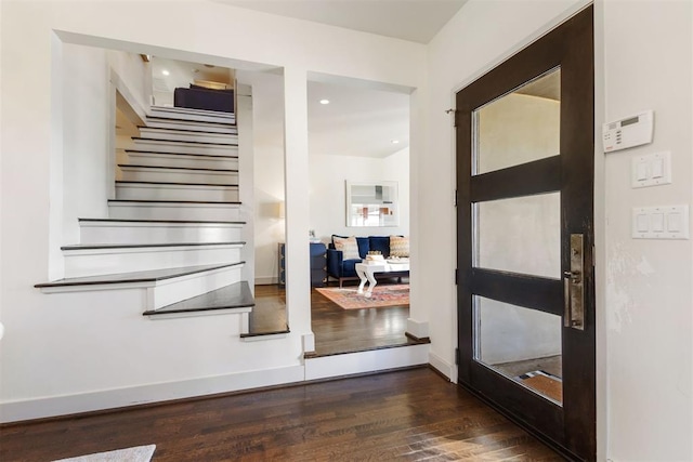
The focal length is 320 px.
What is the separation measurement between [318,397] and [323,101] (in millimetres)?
3240

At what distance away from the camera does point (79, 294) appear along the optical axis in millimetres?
1864

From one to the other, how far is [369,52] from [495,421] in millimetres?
2622

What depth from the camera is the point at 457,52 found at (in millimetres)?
2268

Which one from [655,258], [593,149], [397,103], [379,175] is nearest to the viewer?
[655,258]

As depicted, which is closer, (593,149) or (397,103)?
(593,149)

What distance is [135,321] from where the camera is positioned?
1.95 meters

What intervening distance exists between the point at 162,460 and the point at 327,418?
2.71 ft

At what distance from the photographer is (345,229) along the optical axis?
6.68m

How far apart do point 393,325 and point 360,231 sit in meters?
3.73

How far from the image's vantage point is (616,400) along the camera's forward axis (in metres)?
1.30

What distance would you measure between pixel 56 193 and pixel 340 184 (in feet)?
16.7

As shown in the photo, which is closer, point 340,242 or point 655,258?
point 655,258

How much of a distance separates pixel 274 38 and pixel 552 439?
2.89m

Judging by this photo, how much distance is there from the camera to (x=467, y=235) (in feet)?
7.16

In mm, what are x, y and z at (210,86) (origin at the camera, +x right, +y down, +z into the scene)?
(-2762, -2949, 6547)

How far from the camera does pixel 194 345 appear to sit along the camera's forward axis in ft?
6.74

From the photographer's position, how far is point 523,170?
69.4 inches

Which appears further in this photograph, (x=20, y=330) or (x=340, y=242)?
(x=340, y=242)

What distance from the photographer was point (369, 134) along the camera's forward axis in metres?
5.35

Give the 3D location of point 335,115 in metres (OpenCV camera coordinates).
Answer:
(-0.16, -1.60, 4.45)

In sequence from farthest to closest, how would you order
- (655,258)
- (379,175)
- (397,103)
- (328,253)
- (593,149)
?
(379,175)
(328,253)
(397,103)
(593,149)
(655,258)

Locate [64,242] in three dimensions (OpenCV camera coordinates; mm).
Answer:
(-1844, 78, 2105)
